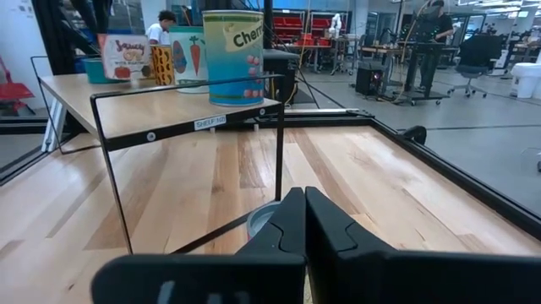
farther from viewpoint the surface at (170, 89) vs the surface at (423, 135) = the surface at (423, 135)
estimated depth of the surface at (423, 49) = 443 cm
the surface at (500, 84) depth value = 474 cm
which farther the surface at (99, 160) vs the surface at (179, 57) = the surface at (99, 160)
depth to the surface at (439, 238) = 33 cm
